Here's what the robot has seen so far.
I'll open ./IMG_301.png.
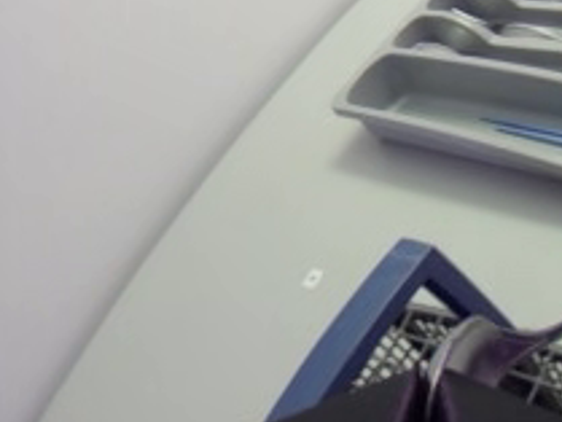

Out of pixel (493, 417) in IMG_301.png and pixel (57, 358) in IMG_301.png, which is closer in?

Pixel (493, 417) in IMG_301.png

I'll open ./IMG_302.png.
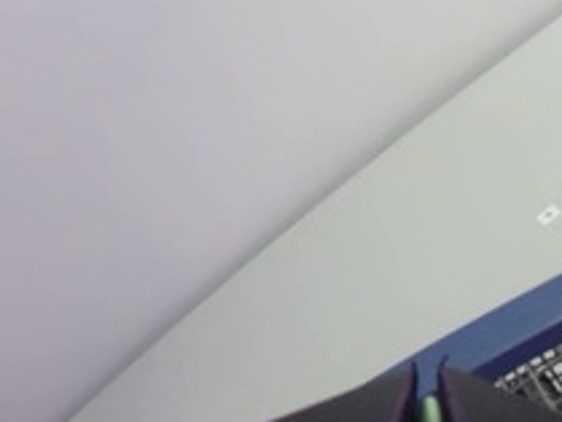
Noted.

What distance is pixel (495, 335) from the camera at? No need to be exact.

Approximately 153 mm

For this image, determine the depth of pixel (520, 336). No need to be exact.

Approximately 149 mm

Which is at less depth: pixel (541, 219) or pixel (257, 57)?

Pixel (541, 219)

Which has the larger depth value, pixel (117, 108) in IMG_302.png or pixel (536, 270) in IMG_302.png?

Pixel (117, 108) in IMG_302.png

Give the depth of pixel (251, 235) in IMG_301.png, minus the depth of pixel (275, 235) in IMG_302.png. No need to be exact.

-102 mm

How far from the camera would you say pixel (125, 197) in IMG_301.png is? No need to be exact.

Approximately 715 mm

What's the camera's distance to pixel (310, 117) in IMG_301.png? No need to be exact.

Approximately 717 mm

